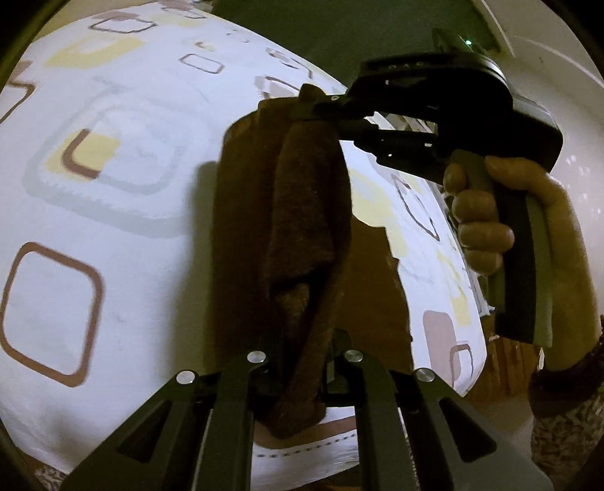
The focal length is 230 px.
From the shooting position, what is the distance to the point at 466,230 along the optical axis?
0.307ft

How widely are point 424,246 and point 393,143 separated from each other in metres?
0.501

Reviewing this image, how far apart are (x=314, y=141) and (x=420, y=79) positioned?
0.250 ft

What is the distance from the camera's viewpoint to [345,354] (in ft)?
0.261

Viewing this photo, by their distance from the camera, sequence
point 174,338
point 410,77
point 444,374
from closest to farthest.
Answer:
point 410,77
point 174,338
point 444,374

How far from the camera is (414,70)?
0.080 m

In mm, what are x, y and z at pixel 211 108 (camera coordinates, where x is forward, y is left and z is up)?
(294, 148, 229)

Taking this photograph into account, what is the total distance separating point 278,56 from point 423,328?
3.584ft

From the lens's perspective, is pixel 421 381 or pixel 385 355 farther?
pixel 385 355

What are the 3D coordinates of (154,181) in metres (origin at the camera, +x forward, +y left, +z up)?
(0.191, 0.152, 0.073)

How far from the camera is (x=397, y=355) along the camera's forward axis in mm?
283

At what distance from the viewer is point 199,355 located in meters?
0.154

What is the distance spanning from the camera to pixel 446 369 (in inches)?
14.88

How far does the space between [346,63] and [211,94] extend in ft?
8.538

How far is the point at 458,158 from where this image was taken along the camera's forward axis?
3.84 inches

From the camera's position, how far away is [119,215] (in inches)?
6.07

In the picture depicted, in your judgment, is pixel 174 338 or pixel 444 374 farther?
pixel 444 374

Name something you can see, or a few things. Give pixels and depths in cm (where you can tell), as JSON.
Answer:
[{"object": "garment", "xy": [302, 211]}, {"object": "bedsheet", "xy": [144, 234], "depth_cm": 16.5}]
